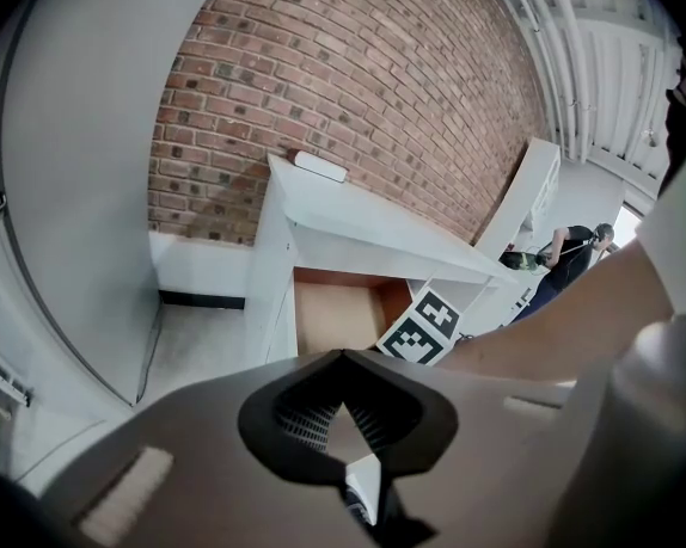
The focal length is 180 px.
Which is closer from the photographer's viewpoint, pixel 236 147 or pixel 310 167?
pixel 310 167

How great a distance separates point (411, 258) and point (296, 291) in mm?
231

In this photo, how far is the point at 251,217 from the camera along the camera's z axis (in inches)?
26.09

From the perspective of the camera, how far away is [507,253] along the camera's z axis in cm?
146.3

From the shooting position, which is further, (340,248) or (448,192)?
(448,192)

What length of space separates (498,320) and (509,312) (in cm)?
11.4

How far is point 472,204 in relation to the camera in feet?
3.84

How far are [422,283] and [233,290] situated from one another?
0.81m

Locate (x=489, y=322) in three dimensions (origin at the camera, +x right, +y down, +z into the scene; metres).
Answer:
(1.246, 0.435, 1.272)

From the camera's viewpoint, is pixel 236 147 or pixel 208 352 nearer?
pixel 236 147

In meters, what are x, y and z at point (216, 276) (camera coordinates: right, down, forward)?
(-0.557, 0.016, 0.706)

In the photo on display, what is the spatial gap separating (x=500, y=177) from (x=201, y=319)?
89.61 inches

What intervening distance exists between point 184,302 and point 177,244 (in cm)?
31.5

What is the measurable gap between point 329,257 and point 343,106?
0.66 m

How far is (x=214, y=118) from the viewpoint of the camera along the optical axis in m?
0.39

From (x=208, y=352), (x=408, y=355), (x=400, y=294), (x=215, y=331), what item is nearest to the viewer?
(x=408, y=355)

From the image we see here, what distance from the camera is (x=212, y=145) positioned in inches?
17.31

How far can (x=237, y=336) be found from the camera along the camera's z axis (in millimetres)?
755

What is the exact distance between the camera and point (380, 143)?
658 millimetres

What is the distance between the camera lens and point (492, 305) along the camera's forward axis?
1.24m

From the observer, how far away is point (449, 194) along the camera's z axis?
1004 mm

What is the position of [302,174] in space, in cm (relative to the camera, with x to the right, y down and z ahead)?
(-8.3, -20.4, 33.5)

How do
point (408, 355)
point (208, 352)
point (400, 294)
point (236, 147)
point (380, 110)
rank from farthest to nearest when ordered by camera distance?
point (208, 352) > point (380, 110) > point (236, 147) > point (400, 294) > point (408, 355)
